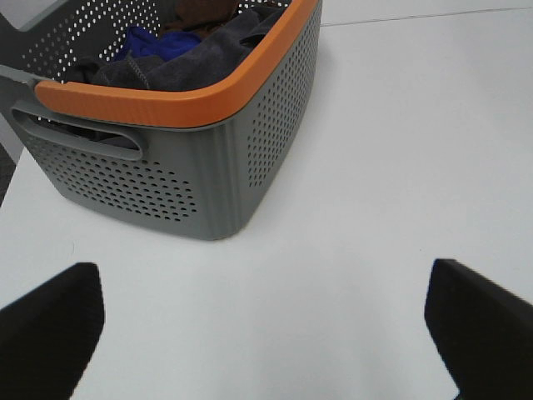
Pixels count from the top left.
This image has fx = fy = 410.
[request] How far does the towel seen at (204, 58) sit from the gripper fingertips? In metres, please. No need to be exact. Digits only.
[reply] 0.43
